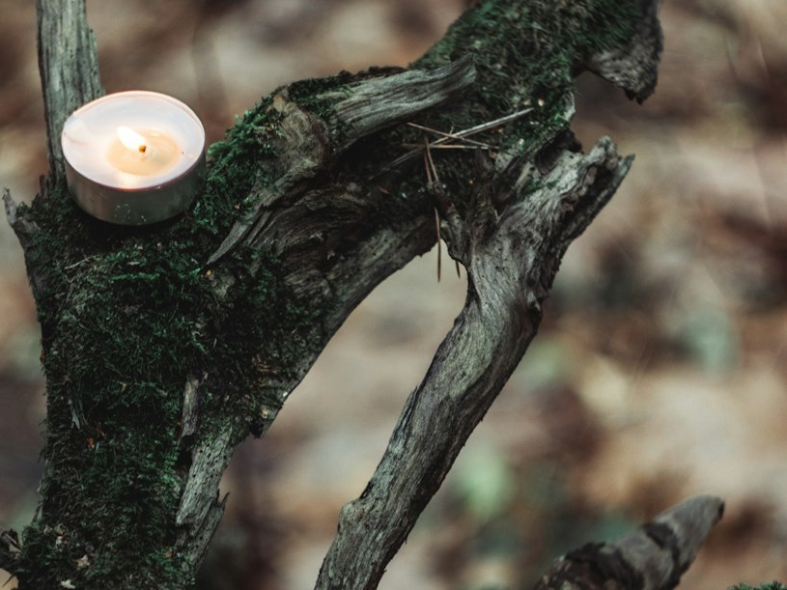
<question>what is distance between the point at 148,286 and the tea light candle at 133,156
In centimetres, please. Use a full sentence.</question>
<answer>The 3D distance between the point at 148,286 and the tea light candle at 133,156 comes to 3.9 centimetres.</answer>
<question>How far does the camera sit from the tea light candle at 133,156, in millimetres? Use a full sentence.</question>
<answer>From the lens, the tea light candle at 133,156 is about 498 millimetres away.</answer>
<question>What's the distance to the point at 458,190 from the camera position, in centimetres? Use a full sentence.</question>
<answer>Looking through the camera, the point at 458,190 is about 53.7 centimetres away.</answer>
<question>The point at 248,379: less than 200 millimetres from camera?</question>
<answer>nope</answer>
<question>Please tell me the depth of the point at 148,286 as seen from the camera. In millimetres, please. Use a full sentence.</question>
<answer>The depth of the point at 148,286 is 486 millimetres.</answer>
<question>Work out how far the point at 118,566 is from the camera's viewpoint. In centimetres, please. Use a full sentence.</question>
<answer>The point at 118,566 appears at a camera distance of 46.4 centimetres.</answer>
